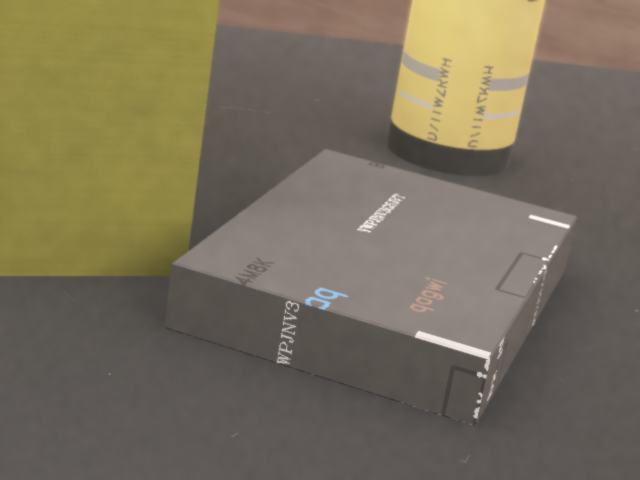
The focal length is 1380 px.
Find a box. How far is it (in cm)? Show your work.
Position in the image: (377, 282)
Edge pixels: (223, 225), (533, 323)
Apparent span = √((533 - 223)² + (323 - 225)²) = 325 px
True span ≈ 12.9 cm
Depth = focal length × true span / apparent span = 1380 × 12.9 / 325 = 54.8 cm
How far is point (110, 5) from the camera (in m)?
0.50
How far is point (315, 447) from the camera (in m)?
0.45
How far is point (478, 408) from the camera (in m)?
0.48
